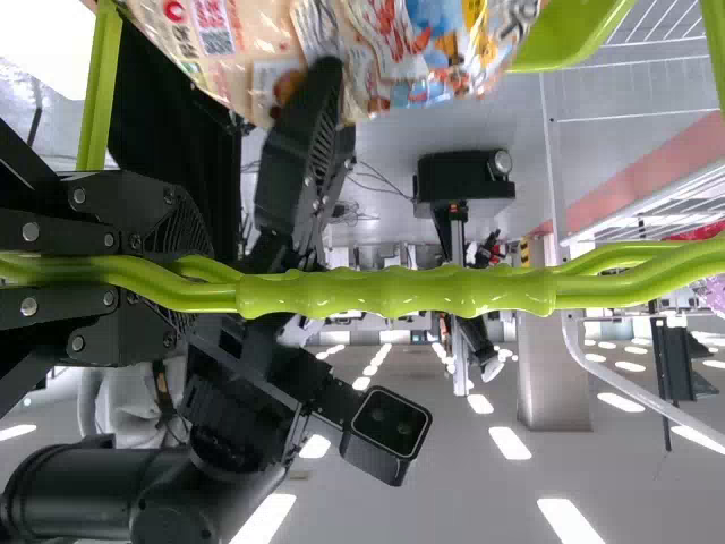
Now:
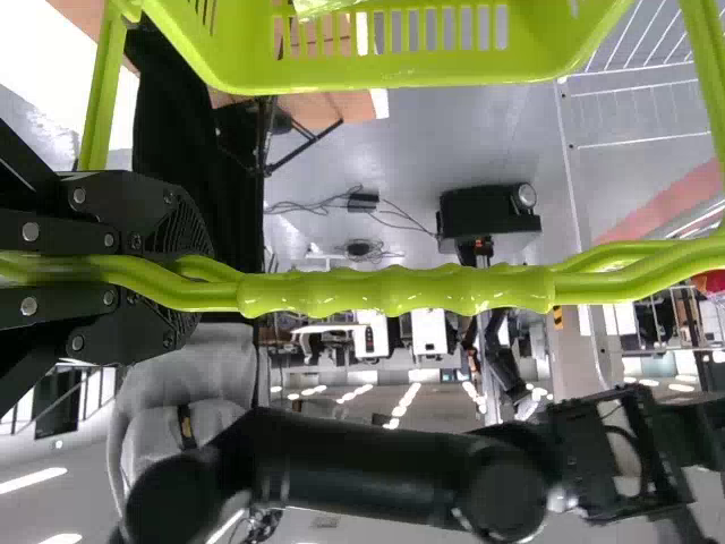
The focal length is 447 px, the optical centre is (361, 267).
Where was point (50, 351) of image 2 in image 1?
on the gripper
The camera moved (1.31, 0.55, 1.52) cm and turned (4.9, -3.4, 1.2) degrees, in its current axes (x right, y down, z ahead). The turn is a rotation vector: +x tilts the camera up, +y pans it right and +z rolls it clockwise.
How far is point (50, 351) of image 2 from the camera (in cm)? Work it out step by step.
Same point in image 1: it moves with the camera, so can't triangulate
Depth: about 13.9 cm
